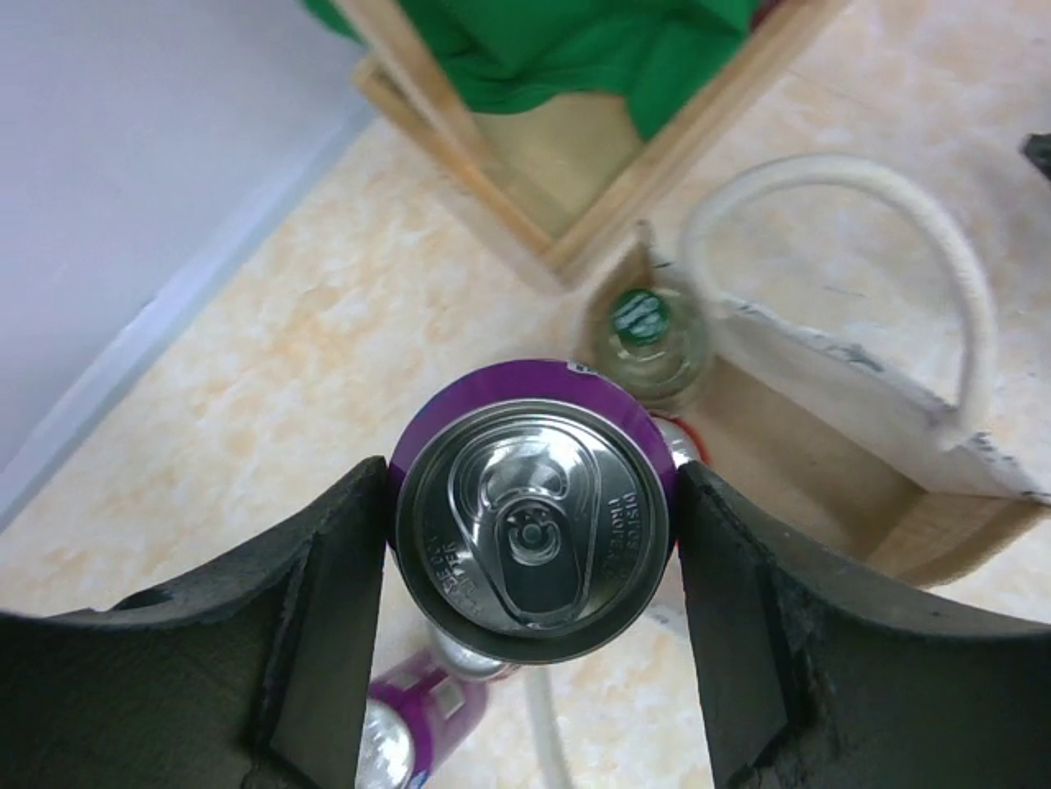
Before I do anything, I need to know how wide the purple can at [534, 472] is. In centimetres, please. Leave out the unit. 5.4
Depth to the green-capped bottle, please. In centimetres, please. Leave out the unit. 28.7
